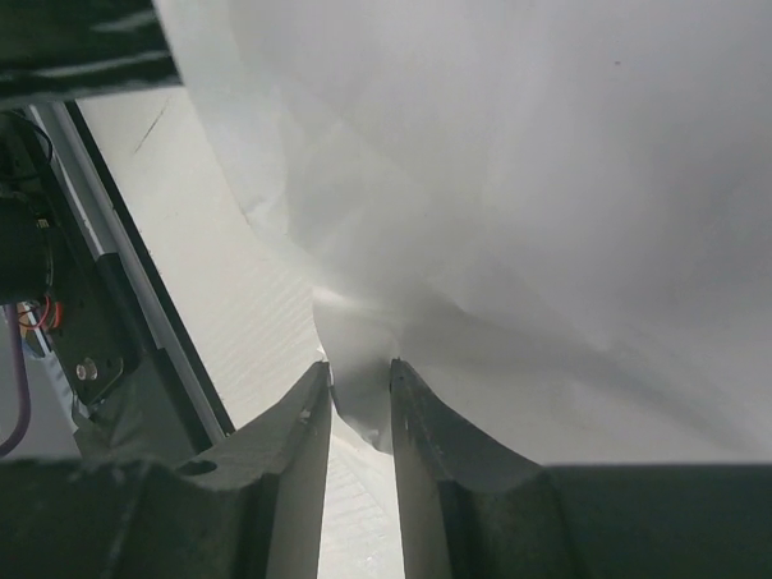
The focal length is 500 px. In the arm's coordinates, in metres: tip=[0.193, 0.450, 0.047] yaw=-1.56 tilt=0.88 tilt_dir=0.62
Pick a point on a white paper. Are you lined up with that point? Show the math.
White paper: at (518, 192)
Spot straight below the gripper: (359, 372)
Gap right in the image ≈ 0.037 m
Gap up in the image ≈ 0.053 m
Image right, in the arm's axes = (cos(yaw), sin(yaw)) = (cos(-1.56), sin(-1.56)) = (0.011, -1.000)
Image up, in the arm's axes = (-sin(yaw), cos(yaw)) = (1.000, 0.011)
Move = gap right × image right + gap up × image up = 0.037 × (0.011, -1.000) + 0.053 × (1.000, 0.011) = (0.053, -0.036) m
Target = tip + move = (0.193, 0.450) + (0.053, -0.036) = (0.246, 0.414) m
Length of the move = √(0.053² + (-0.036)²) = 0.064 m
Lined up (within 0.02 m)? 0.064 ≥ 0.02, so no
